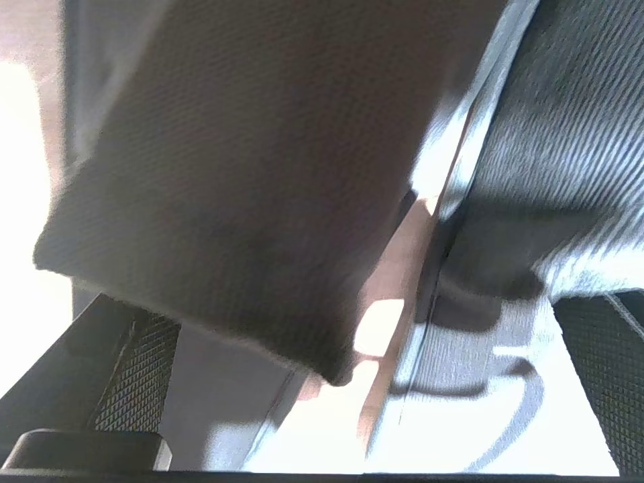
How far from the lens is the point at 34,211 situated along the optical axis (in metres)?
0.129

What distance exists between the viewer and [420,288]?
13.1 cm

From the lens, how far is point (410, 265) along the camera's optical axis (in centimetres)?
12.9

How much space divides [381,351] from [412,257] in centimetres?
3.9

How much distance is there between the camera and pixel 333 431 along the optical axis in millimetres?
175

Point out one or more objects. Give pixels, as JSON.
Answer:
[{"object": "slipper", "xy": [254, 201]}]

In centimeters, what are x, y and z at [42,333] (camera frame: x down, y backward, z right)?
(3.1, -15.0, -9.5)

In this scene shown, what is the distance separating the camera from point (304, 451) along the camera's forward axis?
18.1cm

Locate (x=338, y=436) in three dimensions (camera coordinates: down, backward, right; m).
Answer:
(0.080, -0.176, 0.007)

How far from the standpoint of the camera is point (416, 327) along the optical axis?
0.136 m

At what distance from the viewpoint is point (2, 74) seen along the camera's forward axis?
0.112 meters

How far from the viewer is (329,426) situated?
0.568ft
